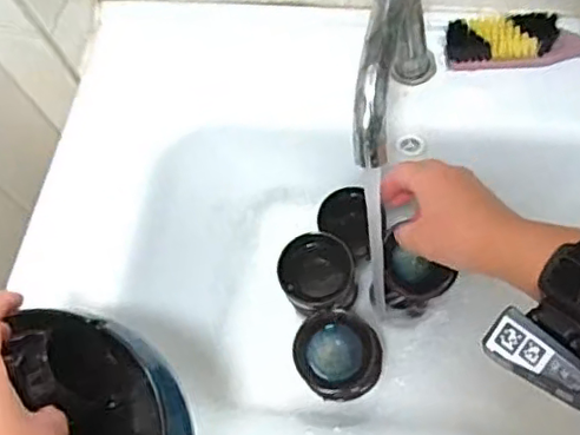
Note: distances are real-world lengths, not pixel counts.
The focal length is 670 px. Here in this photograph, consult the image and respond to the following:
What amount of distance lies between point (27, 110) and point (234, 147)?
0.735 ft

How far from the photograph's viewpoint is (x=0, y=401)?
1.199ft

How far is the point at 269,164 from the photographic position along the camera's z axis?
0.661m

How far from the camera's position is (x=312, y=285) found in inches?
21.07

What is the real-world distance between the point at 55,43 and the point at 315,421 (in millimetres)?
393

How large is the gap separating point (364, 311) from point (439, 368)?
90 mm

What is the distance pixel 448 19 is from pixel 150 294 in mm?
345

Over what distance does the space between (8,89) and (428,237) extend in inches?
17.94

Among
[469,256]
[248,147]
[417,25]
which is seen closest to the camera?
[469,256]

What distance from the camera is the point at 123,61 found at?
0.658 m

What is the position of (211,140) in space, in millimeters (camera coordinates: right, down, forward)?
(-71, -71, 638)

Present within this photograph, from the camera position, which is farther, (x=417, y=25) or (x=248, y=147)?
(x=248, y=147)

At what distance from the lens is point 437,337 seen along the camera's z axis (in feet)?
1.956

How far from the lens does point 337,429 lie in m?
0.540

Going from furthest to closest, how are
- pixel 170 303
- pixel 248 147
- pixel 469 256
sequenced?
pixel 248 147 → pixel 170 303 → pixel 469 256

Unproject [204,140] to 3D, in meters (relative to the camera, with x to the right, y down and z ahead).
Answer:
(-0.077, -0.071, 0.635)

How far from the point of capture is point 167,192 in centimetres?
60.8

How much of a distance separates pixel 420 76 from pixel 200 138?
0.685ft

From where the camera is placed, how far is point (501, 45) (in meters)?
0.544

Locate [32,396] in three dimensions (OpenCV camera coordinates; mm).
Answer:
(-160, 113, 445)

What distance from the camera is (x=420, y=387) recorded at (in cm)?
56.6

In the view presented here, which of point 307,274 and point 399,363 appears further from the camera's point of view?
point 399,363
